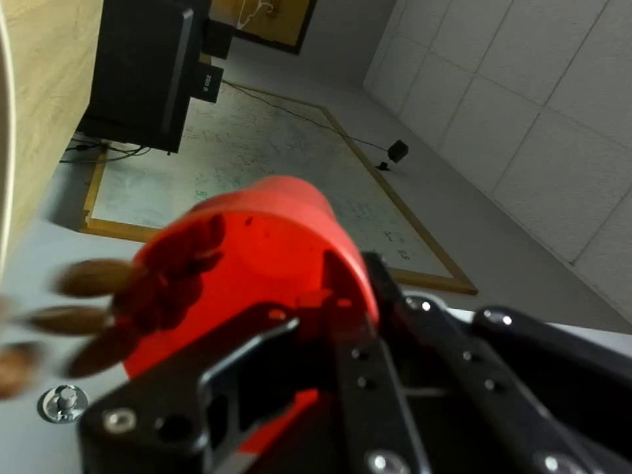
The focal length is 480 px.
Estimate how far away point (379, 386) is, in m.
0.09
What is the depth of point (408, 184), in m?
1.69
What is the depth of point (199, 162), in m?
1.36
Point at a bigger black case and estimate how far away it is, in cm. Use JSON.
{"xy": [140, 73], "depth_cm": 109.2}
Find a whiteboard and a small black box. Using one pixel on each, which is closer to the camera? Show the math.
Whiteboard: at (252, 157), depth ≈ 149.5 cm
Small black box: at (207, 82), depth ≈ 114.1 cm
Comparison: 114.1 < 149.5
Answer: small black box
